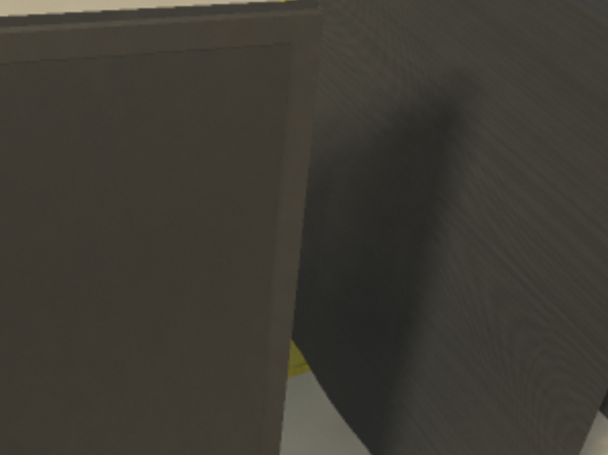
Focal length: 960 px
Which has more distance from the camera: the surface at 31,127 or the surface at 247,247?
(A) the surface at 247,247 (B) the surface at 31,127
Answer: (A) the surface at 247,247
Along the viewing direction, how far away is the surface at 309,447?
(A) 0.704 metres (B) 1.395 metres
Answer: (A) 0.704 metres
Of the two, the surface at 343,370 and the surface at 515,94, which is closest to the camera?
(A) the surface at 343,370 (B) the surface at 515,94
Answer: (B) the surface at 515,94
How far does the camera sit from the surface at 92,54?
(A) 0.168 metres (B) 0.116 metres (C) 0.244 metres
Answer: (C) 0.244 metres
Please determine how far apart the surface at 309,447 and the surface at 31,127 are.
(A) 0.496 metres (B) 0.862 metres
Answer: (A) 0.496 metres
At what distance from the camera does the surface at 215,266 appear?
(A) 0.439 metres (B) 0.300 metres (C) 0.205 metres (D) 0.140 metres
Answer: (B) 0.300 metres
